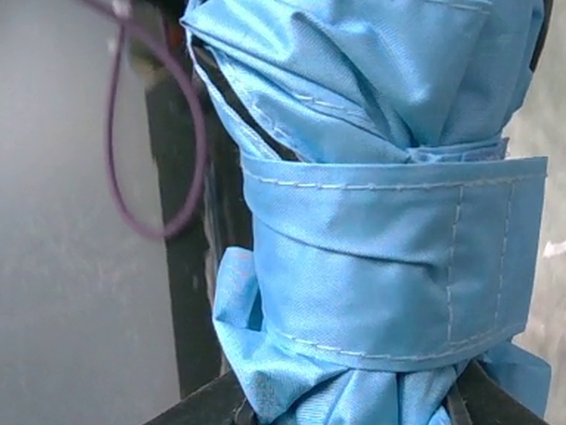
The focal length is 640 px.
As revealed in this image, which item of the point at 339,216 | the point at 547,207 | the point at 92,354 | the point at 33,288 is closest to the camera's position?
the point at 339,216

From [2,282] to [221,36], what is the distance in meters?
0.669

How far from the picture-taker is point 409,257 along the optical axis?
0.088 meters

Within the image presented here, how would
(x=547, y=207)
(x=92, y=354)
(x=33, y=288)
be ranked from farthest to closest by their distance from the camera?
1. (x=33, y=288)
2. (x=92, y=354)
3. (x=547, y=207)

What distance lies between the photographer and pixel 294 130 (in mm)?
95

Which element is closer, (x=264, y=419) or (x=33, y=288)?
(x=264, y=419)

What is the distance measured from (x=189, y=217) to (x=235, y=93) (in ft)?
1.313

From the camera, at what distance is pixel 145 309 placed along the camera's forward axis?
0.522 meters

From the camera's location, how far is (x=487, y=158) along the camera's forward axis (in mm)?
96

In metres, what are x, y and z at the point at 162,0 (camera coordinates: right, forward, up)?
(-0.083, 0.492, 0.151)

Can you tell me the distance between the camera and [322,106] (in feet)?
0.301

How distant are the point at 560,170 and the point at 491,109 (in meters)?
0.234

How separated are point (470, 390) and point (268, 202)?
42mm

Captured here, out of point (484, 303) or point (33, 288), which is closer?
point (484, 303)

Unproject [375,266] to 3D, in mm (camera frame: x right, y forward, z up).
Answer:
(13, 89, -8)

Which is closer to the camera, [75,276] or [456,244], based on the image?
[456,244]

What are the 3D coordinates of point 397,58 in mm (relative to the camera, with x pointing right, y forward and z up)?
(16, 90, 21)

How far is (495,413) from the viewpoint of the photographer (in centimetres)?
8.4

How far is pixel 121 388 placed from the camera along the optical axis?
1.744 feet

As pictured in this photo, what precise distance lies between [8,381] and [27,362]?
4.0 cm

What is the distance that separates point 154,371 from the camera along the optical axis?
0.504 metres

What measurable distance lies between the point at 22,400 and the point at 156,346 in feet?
0.709

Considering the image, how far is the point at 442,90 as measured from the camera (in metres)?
0.090
